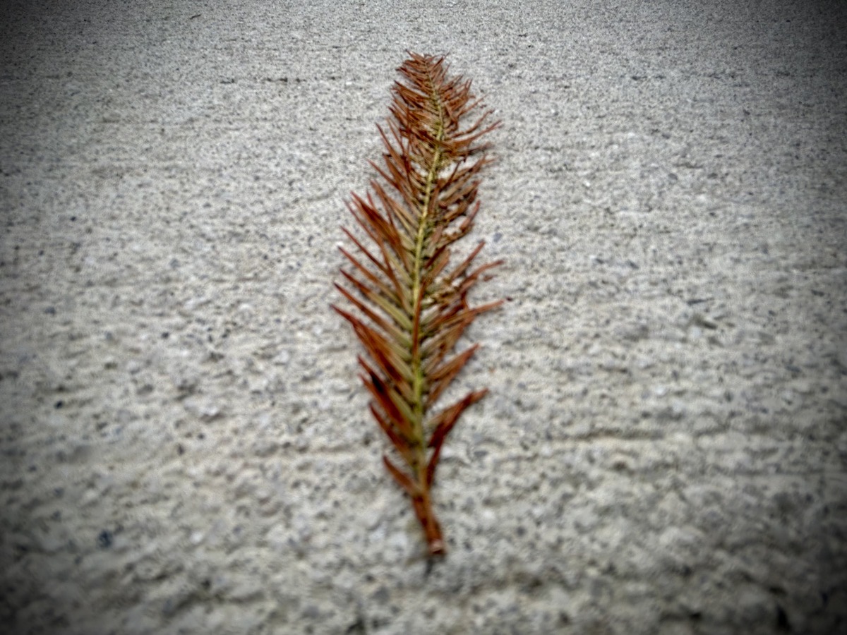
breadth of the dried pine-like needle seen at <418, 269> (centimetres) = 2
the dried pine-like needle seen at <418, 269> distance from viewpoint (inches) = 3
